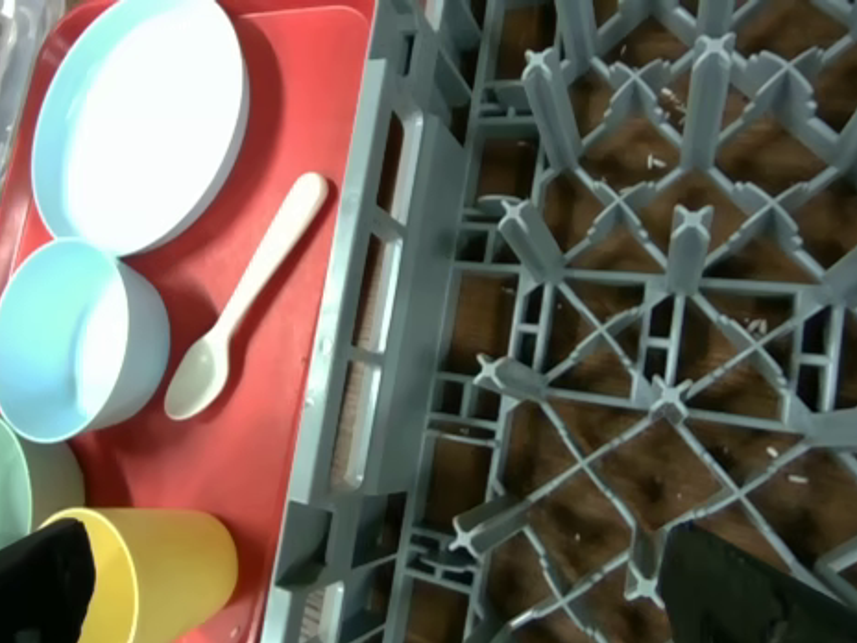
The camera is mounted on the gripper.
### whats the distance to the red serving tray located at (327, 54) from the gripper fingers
32.2cm

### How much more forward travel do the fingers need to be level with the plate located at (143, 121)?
35.3cm

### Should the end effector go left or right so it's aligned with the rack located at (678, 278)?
right

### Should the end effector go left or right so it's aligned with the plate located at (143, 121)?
left

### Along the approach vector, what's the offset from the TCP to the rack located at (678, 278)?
13.9cm

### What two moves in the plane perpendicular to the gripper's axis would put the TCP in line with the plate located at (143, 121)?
16.0cm to the left and 3.3cm up

